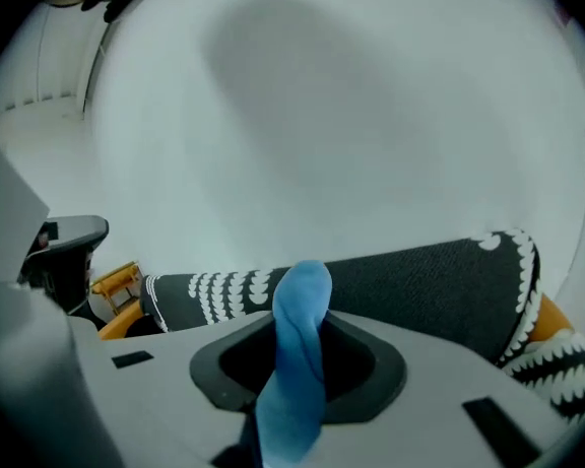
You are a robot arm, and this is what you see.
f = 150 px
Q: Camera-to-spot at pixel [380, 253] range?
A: About 0.220 m
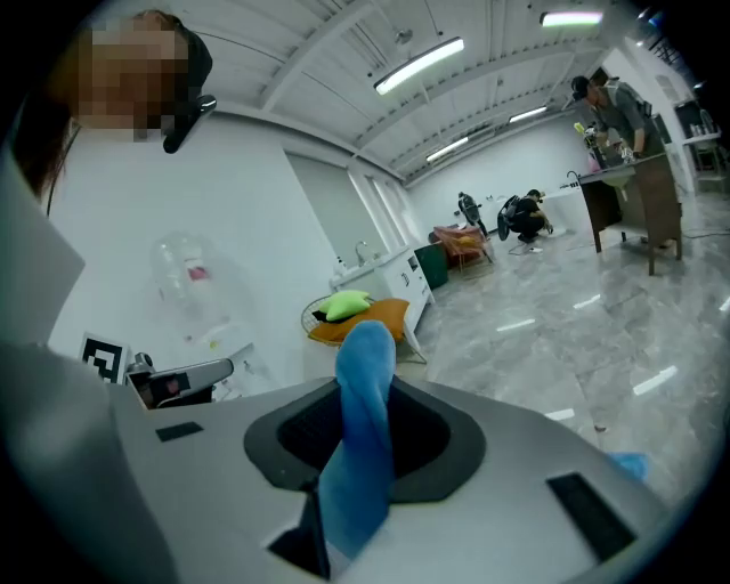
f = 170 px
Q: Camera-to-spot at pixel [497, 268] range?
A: About 1.934 m
